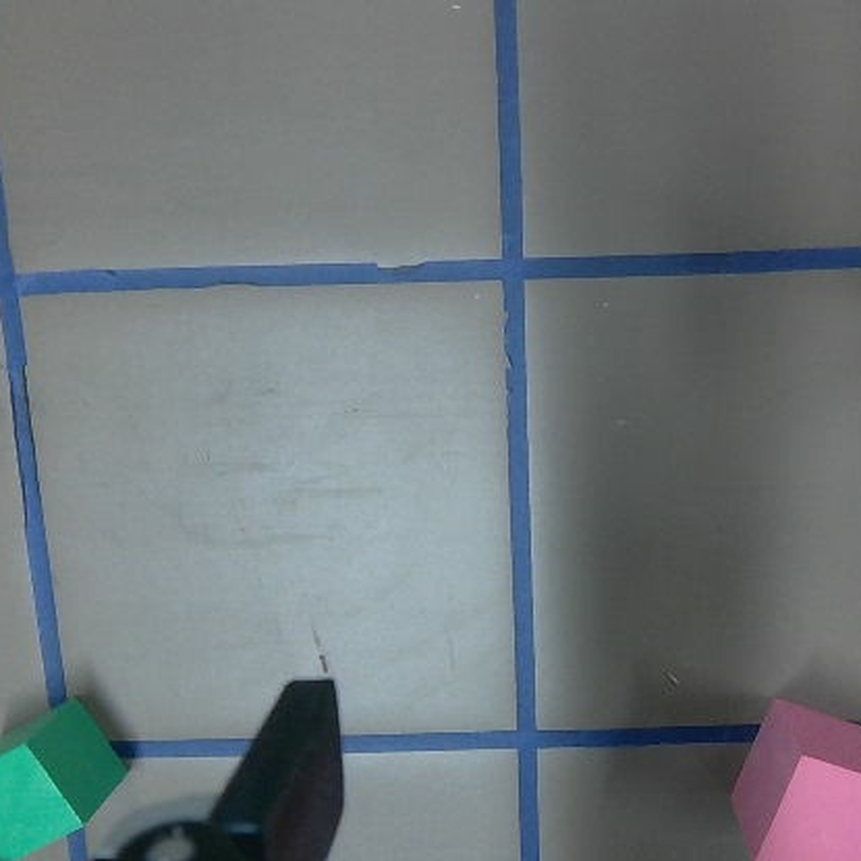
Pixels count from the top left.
In the tool frame, the pink cube seen at x=826, y=797 is offset from the fingertips by 10.2 centimeters right, 16.4 centimeters down and 24.6 centimeters forward.
The left-right offset of the green cube seen at x=38, y=785 with respect to the end effector is 25.5 centimeters left.
As shown by the wrist cam, the gripper reaches the green cube seen at x=38, y=785 in aim by moving down.
The forward offset of the green cube seen at x=38, y=785 from the gripper's fingertips along the gripper's pointing direction is 24.8 centimeters.
